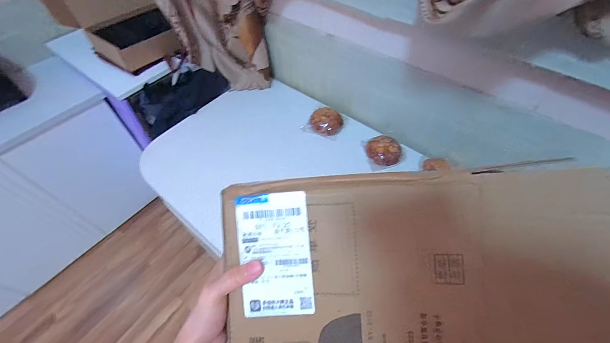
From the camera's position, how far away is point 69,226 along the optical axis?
4.268 feet

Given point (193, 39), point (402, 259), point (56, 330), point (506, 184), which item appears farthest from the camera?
point (56, 330)

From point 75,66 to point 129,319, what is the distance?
1.14 metres

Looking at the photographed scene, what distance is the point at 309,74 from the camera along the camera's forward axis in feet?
3.20

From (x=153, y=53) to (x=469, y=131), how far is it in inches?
42.61

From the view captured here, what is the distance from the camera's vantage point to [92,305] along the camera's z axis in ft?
4.26

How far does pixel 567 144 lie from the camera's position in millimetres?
590

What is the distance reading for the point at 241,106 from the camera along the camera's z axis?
1.04 m

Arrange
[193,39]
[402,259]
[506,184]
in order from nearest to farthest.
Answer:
[506,184]
[402,259]
[193,39]

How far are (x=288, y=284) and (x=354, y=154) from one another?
60.8cm

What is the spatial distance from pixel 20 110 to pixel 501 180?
1.46m

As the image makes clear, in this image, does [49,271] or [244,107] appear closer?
[244,107]

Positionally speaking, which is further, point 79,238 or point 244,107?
point 79,238

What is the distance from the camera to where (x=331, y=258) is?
291 millimetres

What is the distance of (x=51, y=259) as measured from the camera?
4.263 ft

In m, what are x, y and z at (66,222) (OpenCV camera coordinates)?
(-1.093, 0.232, 1.281)

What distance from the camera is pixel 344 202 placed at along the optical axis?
11.46 inches

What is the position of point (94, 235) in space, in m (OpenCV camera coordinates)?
(-1.054, 0.319, 1.397)

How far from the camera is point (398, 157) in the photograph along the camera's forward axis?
2.673 feet

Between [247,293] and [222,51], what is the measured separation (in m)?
1.01

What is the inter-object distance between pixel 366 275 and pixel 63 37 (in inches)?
63.25

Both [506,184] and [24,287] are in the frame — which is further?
[24,287]

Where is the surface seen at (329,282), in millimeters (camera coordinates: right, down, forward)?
(26, 116, 292)
